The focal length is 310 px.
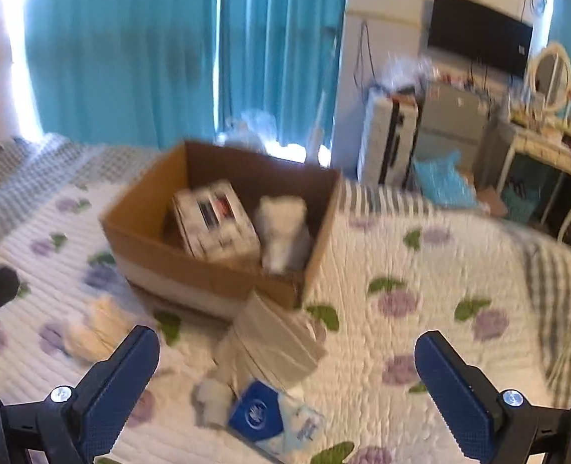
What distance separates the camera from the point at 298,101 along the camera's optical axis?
2101 mm

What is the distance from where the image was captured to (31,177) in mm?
504

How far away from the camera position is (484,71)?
1.53 meters

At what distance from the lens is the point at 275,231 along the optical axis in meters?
0.36

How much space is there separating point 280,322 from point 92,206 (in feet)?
1.35

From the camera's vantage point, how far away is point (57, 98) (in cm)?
90.7

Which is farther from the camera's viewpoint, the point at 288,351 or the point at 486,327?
the point at 486,327

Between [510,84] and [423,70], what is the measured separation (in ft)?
2.38

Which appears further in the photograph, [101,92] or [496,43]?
[496,43]

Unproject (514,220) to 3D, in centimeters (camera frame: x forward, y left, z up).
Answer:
(157.8, -147.1, 8.7)

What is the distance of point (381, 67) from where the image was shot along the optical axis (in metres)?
1.76

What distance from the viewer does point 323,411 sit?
253 millimetres

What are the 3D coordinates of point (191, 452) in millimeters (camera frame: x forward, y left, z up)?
(207, 82, -190)

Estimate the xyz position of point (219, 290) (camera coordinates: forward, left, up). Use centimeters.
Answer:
(27.3, 6.0, -5.3)

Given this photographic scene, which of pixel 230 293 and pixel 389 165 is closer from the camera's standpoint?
pixel 230 293

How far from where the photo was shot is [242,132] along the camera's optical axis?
5.350 feet

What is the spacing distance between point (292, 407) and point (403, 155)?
1.70 m

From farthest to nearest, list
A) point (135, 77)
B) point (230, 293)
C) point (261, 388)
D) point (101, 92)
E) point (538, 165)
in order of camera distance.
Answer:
point (538, 165)
point (135, 77)
point (101, 92)
point (230, 293)
point (261, 388)

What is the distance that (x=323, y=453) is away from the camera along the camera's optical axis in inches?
8.53

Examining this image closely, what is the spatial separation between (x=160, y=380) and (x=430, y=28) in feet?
6.99

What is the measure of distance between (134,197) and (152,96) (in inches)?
58.60

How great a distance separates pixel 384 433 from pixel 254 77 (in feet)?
7.54

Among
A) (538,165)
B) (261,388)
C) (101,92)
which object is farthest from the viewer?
(538,165)
